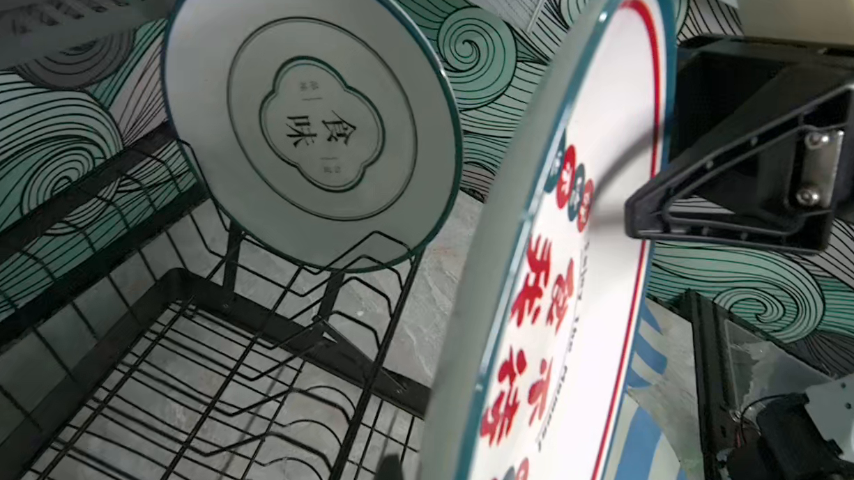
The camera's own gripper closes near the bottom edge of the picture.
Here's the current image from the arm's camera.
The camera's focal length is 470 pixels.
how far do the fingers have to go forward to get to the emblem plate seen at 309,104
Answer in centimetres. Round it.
23 centimetres.
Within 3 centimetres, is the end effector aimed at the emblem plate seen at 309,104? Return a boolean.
False
